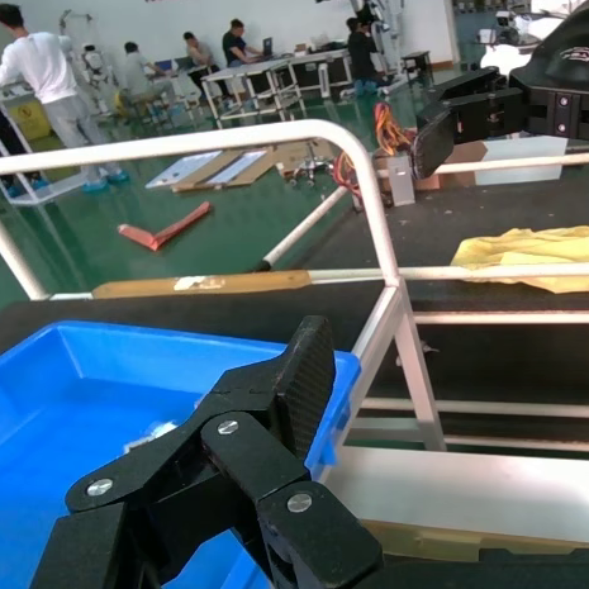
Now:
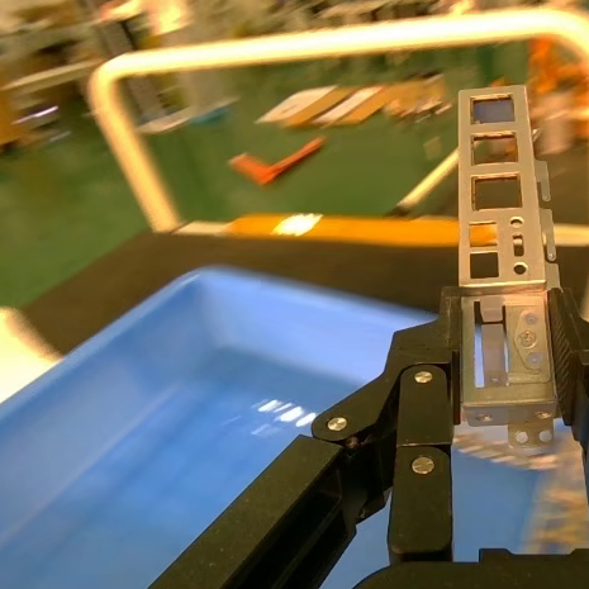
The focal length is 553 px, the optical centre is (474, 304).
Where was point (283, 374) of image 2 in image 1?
[127, 393]
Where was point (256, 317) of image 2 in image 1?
[105, 354]
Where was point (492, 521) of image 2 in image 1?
hidden
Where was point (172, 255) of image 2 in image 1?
[40, 317]
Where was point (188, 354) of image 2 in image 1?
[51, 387]
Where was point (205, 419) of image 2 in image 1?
[64, 429]
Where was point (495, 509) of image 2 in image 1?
hidden
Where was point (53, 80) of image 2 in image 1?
out of view
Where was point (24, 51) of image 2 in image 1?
out of view
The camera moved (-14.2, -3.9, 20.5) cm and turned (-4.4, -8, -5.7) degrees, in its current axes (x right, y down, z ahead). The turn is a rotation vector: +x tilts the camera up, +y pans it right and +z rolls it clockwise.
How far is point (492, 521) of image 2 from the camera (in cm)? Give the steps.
Match in image 1: hidden, so can't triangulate
Depth by eye ≈ 33.5 cm
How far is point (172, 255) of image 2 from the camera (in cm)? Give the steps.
Match in image 1: (40, 317)
Lens distortion: too large to triangulate
Depth by eye ≈ 61.1 cm
